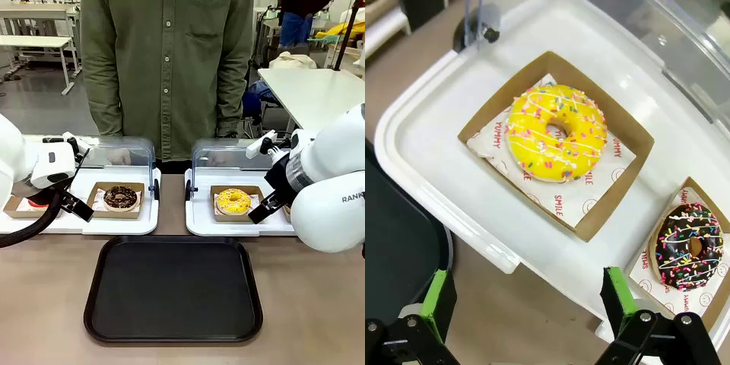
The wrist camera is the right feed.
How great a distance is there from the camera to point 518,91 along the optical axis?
0.258m

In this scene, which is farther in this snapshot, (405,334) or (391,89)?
(391,89)

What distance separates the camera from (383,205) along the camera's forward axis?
0.247 meters

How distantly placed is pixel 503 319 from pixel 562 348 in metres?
0.061

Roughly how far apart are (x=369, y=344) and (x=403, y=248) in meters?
0.189

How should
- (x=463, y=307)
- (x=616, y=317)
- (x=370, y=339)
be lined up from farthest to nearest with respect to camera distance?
1. (x=463, y=307)
2. (x=616, y=317)
3. (x=370, y=339)

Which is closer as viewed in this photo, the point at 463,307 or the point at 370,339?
the point at 370,339

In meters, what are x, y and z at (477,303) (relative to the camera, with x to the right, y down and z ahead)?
(-0.064, 0.110, 0.230)

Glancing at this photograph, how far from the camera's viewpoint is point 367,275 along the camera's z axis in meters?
0.231

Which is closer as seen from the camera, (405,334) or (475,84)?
(405,334)

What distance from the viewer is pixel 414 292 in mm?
230

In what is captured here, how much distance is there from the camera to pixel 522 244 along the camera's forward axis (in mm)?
242

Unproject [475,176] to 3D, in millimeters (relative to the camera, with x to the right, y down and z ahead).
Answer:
(-66, -5, 251)

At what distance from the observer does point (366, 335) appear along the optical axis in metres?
0.072

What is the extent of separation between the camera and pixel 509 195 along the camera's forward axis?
0.824 feet

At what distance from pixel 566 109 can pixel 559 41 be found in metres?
0.117

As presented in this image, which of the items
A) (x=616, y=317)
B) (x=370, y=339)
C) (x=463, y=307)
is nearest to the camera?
(x=370, y=339)

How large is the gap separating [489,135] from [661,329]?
0.700 feet

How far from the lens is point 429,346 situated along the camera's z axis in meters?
0.072

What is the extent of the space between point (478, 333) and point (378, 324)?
0.553 ft

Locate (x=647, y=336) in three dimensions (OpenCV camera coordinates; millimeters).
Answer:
(34, 52, 80)

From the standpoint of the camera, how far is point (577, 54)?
11.75 inches

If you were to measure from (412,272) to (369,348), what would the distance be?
18.5 cm
